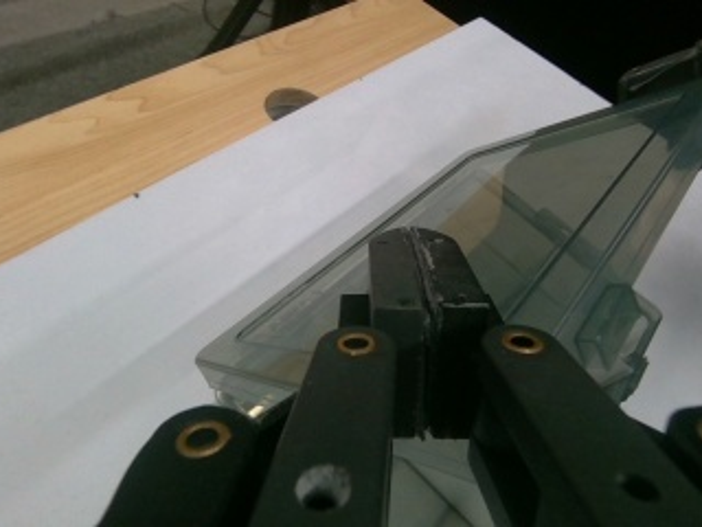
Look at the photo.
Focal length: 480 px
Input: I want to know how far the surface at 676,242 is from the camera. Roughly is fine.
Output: 0.35 m.
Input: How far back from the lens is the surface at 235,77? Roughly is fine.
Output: 0.38 m.
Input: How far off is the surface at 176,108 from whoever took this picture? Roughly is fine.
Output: 0.34 m.
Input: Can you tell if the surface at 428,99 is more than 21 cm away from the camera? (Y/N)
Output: Y.
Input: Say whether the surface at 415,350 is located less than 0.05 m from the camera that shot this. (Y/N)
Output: N.
